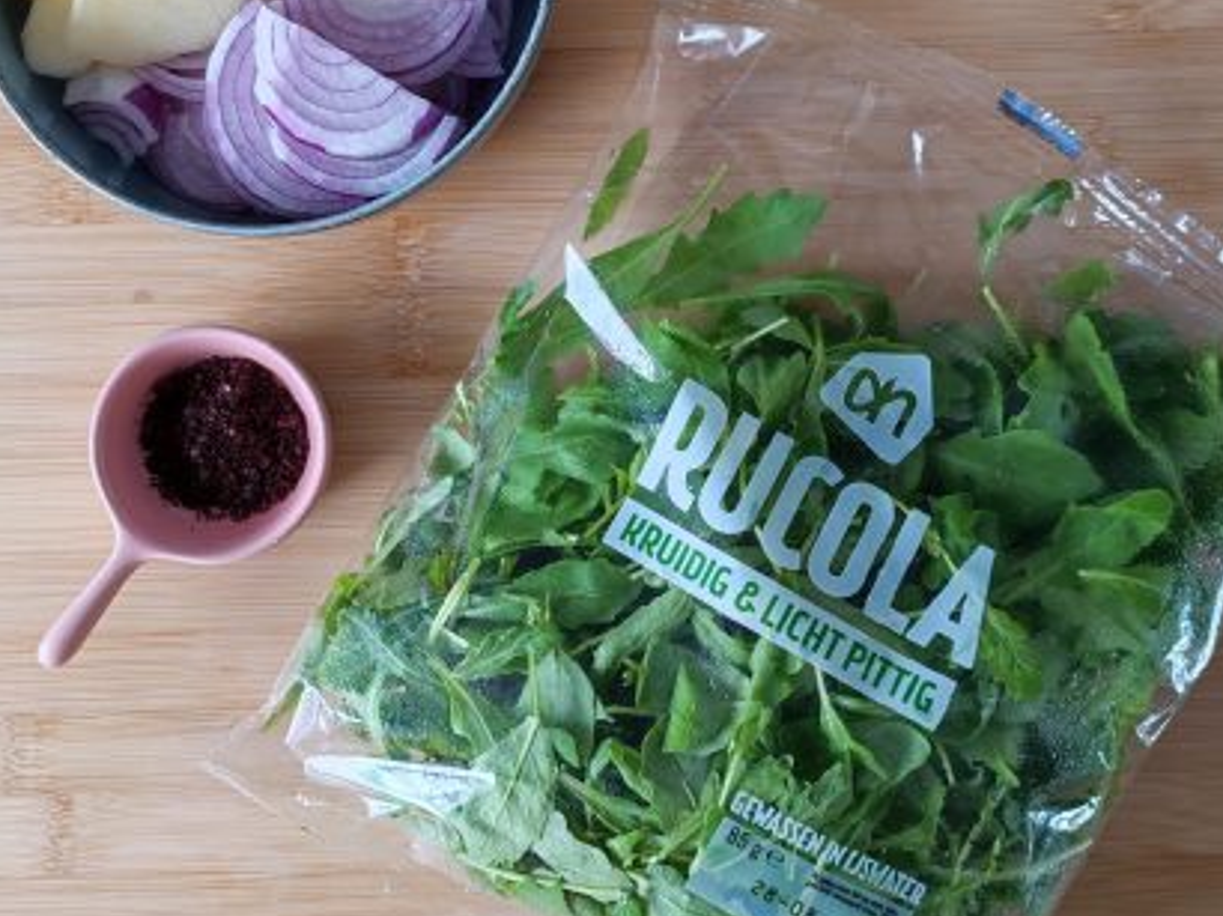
How far into the scene is the sliced red onion at (255, 129), counting from the camera, in cm?
63.4 cm
I'm curious how wide the pink measuring spoon at (144, 499) is. Give it in cm.
5.5 cm
How far does the pink measuring spoon at (144, 499) lie from the point of view of this shot, in cm?
65.0 cm
how big is the pink measuring spoon at (144, 499) lengthwise
Give it in cm.
9.9 cm
